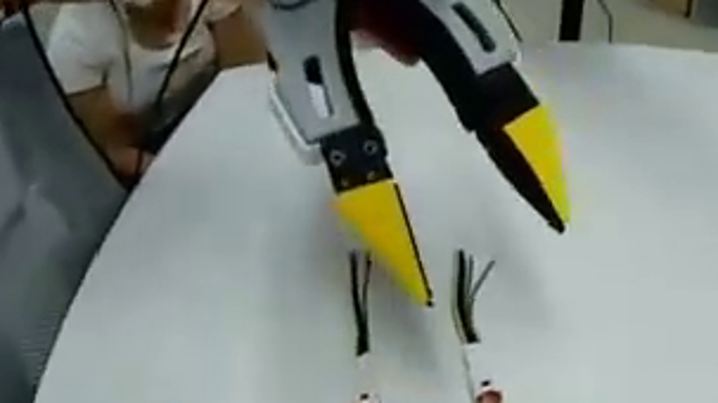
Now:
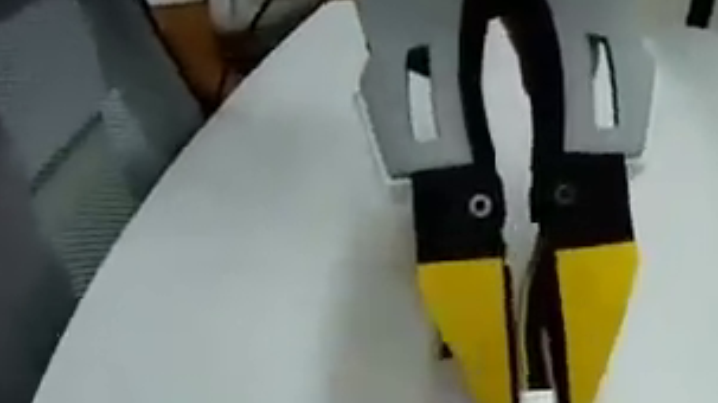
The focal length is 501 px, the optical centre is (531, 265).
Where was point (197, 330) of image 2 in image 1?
[151, 375]
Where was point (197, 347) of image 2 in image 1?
[154, 388]
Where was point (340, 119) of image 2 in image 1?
[245, 179]
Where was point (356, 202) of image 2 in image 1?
[269, 247]
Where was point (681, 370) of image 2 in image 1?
[562, 338]
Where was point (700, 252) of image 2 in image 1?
[571, 239]
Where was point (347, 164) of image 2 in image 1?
[256, 217]
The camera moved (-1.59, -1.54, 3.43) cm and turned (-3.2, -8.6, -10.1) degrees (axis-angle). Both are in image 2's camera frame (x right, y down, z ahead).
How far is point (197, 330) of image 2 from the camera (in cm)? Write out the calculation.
In image 1: (151, 375)
Lens distortion: too large to triangulate
Depth ≈ 17.0 cm
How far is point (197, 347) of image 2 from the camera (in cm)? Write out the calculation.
In image 1: (154, 388)
Lens distortion: too large to triangulate
Depth ≈ 16.4 cm
